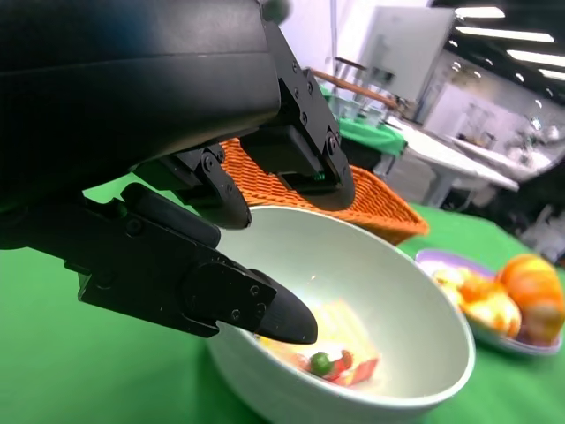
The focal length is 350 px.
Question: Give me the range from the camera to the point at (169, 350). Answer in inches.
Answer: That's 10.2 in.

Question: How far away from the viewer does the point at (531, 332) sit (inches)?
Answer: The depth is 16.3 in.

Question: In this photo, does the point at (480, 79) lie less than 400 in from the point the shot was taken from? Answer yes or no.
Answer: Yes.

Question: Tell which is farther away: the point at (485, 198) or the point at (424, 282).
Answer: The point at (485, 198) is more distant.

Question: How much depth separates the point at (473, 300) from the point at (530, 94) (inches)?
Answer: That's about 174.4 in.

